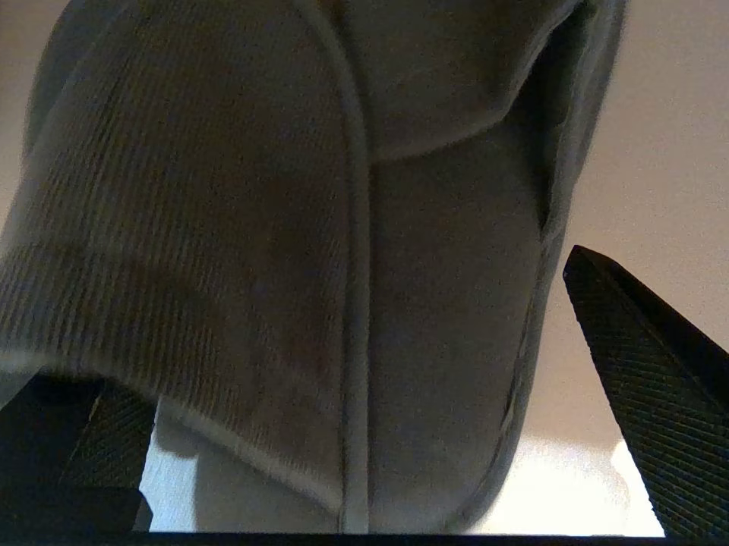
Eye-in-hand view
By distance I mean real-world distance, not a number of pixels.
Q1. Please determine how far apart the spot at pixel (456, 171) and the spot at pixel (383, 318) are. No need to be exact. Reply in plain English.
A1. It's about 5cm.

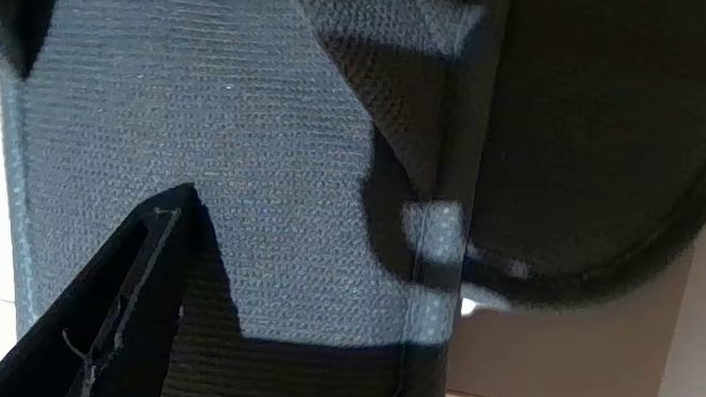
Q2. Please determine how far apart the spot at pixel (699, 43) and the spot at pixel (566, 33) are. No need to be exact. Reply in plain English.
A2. It's about 3cm.

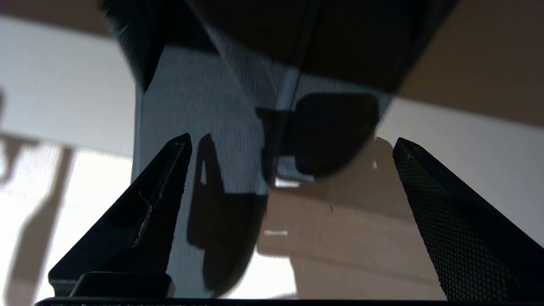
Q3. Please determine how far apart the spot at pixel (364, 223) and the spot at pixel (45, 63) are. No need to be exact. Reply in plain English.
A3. It's about 28cm.

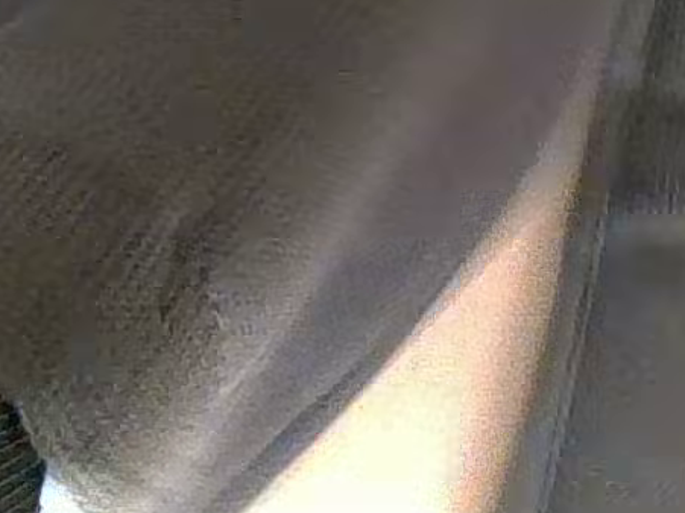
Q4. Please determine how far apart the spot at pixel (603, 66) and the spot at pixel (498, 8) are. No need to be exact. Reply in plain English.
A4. It's about 3cm.

